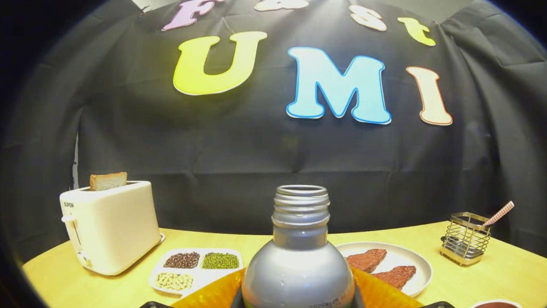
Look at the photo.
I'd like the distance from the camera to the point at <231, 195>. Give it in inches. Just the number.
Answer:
22
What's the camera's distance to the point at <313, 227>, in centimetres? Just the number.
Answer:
9
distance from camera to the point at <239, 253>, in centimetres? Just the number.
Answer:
36
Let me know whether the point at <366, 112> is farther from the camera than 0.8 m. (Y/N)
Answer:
N
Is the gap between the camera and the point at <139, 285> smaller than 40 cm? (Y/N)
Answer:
Y
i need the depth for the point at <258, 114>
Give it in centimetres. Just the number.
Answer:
58
